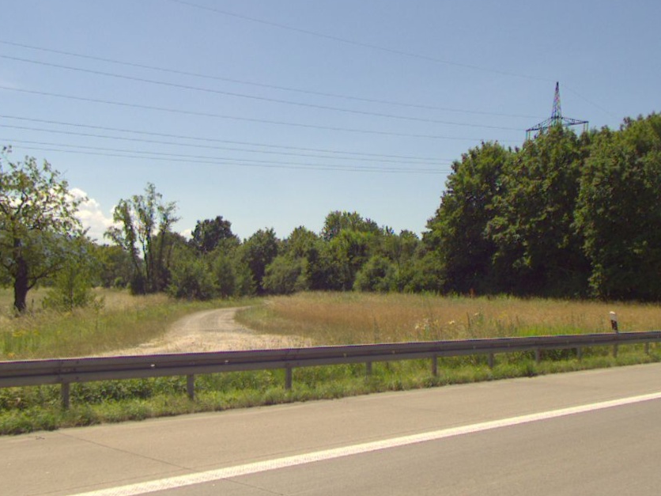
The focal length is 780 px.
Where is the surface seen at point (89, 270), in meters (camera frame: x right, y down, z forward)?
(-12.96, 1.17, 40.97)

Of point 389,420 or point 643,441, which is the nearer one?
point 643,441

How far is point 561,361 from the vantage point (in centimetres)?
2050

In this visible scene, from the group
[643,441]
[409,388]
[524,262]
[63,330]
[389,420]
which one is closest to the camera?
[643,441]

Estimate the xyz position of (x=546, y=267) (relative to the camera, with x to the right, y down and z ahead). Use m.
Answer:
(19.38, 1.87, 74.68)

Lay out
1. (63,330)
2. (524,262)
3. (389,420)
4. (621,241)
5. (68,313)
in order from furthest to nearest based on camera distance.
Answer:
1. (524,262)
2. (621,241)
3. (68,313)
4. (63,330)
5. (389,420)

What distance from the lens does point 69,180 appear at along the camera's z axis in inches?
1750

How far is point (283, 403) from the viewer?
11.0m

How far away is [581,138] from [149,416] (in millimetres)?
70307

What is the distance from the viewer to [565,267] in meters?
73.1

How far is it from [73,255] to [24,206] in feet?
12.2

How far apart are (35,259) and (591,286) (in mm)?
47097

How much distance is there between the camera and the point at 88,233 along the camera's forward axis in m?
43.6

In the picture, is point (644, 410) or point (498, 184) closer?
point (644, 410)

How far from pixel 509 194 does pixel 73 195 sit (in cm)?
4678

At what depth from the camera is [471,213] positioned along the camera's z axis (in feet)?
271

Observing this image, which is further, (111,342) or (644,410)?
(111,342)

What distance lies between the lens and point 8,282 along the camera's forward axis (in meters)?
41.9

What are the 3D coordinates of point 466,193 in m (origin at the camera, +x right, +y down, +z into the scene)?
(13.37, -5.15, 81.74)

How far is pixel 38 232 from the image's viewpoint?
44.9 metres

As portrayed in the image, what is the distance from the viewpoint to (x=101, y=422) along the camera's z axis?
907 centimetres

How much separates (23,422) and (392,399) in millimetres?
5490

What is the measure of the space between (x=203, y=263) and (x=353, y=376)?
62772mm
